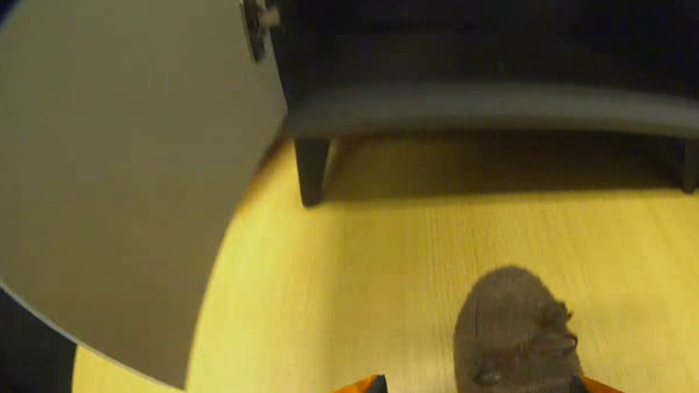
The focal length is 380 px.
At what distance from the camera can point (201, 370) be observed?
0.257m

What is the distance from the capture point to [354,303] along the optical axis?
0.270 metres

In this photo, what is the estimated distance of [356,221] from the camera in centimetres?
32.4

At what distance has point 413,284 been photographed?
0.887 ft

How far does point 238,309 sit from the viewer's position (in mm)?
288

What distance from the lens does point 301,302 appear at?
0.918ft

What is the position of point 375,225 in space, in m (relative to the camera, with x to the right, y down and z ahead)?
(0.022, 0.028, 0.317)

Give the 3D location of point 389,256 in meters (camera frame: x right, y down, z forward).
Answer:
(0.031, 0.055, 0.293)

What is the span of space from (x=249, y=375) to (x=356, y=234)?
0.159 m

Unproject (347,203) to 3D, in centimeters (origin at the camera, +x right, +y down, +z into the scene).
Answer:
(-0.2, 0.7, 34.0)

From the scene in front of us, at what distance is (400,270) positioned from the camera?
28.2 centimetres

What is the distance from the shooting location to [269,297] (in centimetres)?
28.9

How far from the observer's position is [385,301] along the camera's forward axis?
0.266m
